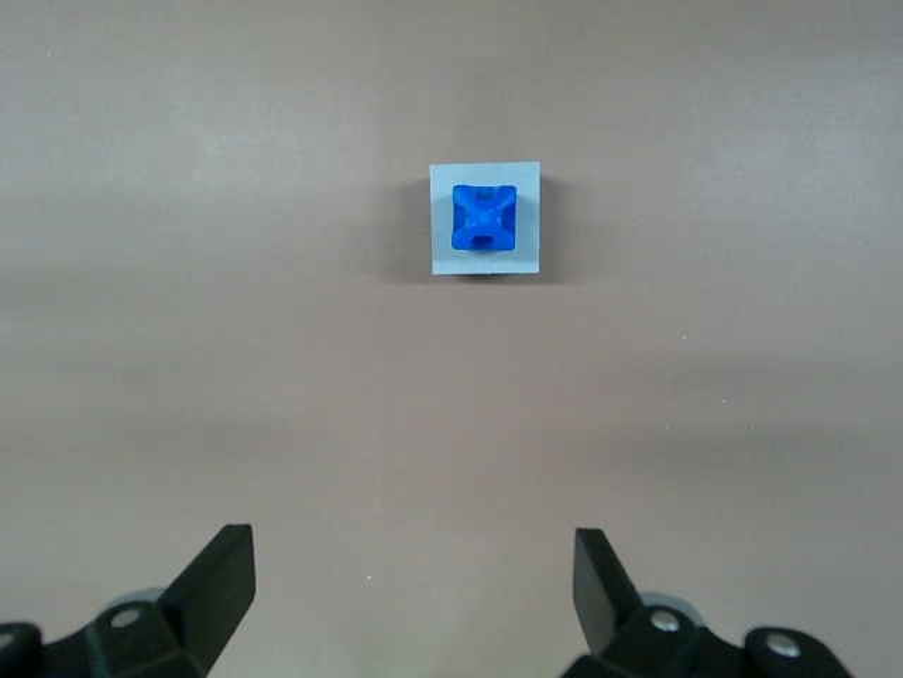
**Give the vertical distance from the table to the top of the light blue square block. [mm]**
77 millimetres.

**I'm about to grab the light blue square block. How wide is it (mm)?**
90 millimetres.

